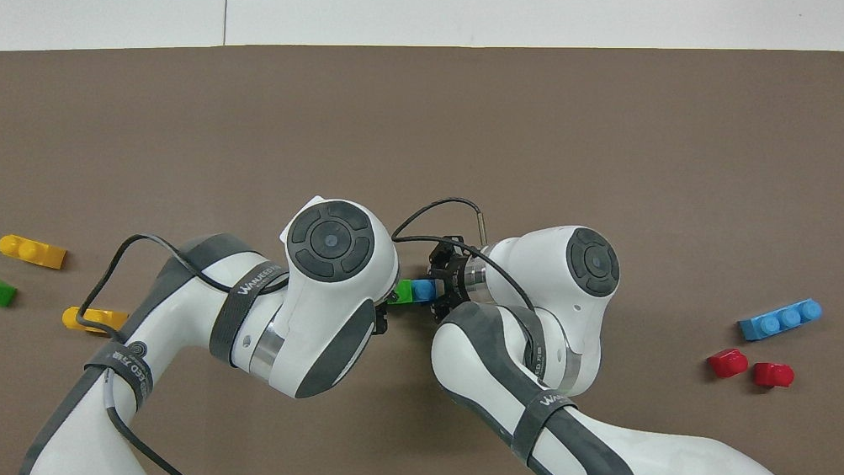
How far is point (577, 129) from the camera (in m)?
0.885
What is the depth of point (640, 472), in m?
0.415
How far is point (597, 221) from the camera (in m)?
0.875
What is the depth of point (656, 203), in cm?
87.5
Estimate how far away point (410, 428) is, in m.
0.838
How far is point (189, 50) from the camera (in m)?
0.902
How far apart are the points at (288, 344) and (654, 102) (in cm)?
68.8
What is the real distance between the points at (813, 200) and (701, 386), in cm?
33.5
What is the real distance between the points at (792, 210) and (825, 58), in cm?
24.9
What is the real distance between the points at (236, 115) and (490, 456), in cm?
64.1
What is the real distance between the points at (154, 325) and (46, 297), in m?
0.549
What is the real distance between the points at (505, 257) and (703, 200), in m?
0.424
